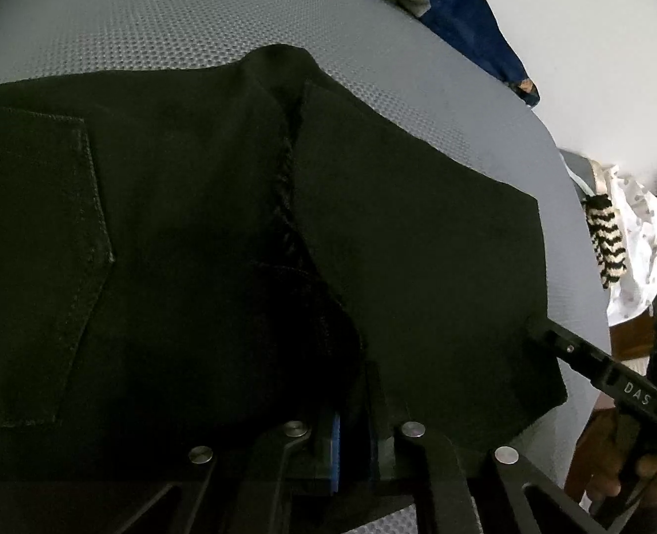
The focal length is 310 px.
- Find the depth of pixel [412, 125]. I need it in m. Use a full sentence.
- The camera sees pixel [412, 125] at a depth of 0.216 metres.
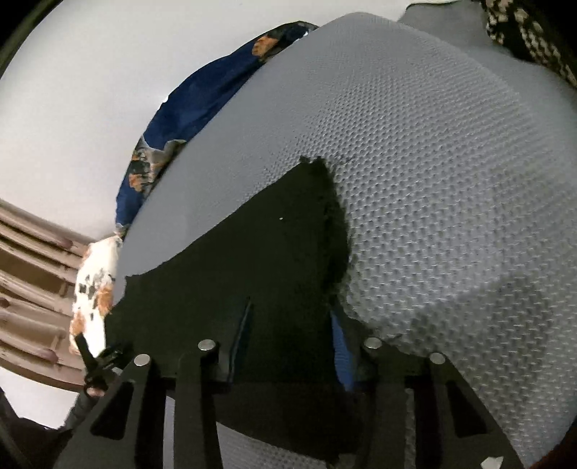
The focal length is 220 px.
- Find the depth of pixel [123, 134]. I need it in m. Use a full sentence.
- The camera sees pixel [123, 134] at a depth of 0.501 metres.
